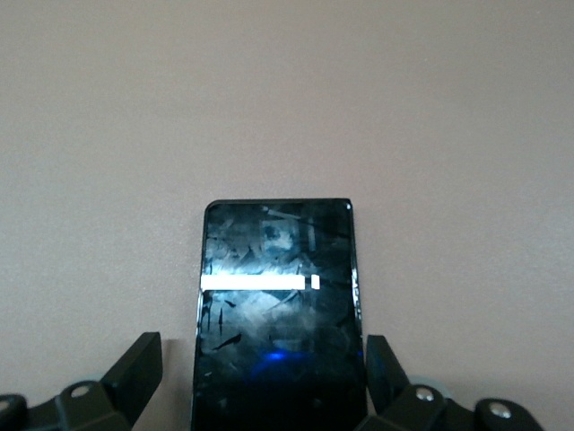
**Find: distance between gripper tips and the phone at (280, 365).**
The gap is 18 mm.

